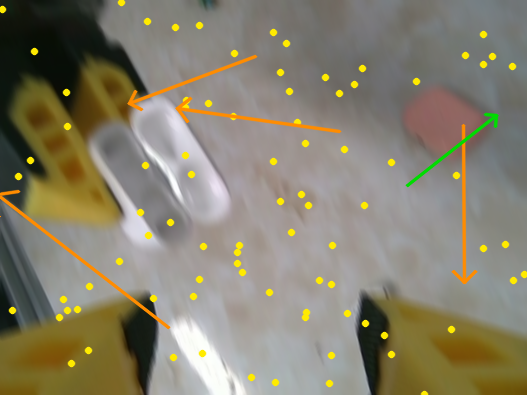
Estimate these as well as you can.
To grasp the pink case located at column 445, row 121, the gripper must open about 5.8 cm.
